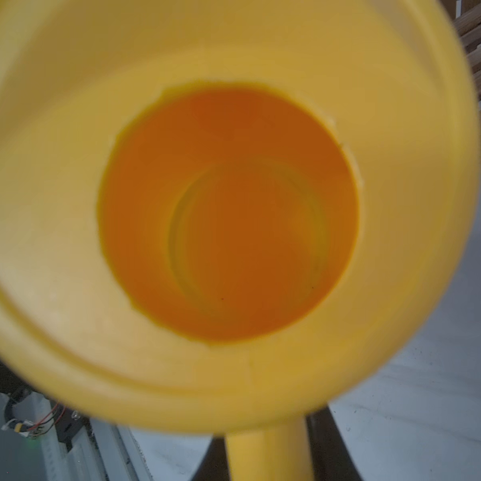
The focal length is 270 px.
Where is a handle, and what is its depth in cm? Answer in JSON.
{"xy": [267, 453], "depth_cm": 5.3}
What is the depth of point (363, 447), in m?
0.241
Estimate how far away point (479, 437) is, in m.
0.217
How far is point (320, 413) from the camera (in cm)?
6.4
